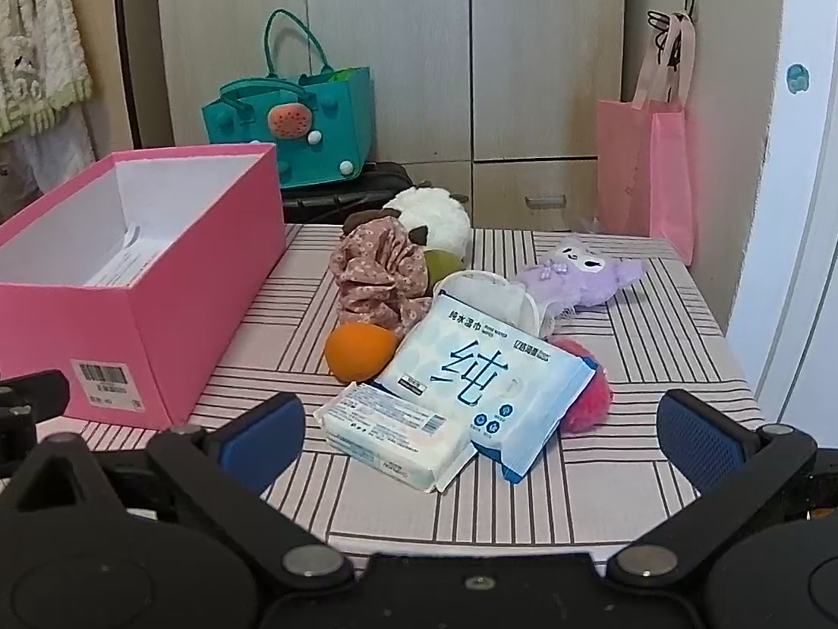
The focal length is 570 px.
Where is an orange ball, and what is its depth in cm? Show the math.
Location: (357, 353)
Edges: (324, 352), (395, 352)
Span in pixels = 395 - 324 = 71 px
Real span ≈ 4.9 cm
Distance from the camera = focal length × real span / span in pixels = 570 × 4.9 / 71 = 39.3 cm
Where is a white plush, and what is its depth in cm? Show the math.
Location: (424, 206)
Edges: (406, 190), (467, 248)
Span in pixels = √((467 - 406)² + (248 - 190)²) = 84 px
Real span ≈ 7.7 cm
Distance from the camera = focal length × real span / span in pixels = 570 × 7.7 / 84 = 52.2 cm
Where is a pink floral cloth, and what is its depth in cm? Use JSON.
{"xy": [378, 267], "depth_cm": 42.3}
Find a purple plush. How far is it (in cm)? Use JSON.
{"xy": [576, 277], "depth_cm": 45.7}
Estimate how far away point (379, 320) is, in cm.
41.4
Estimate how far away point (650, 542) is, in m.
0.060
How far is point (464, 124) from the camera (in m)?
1.256
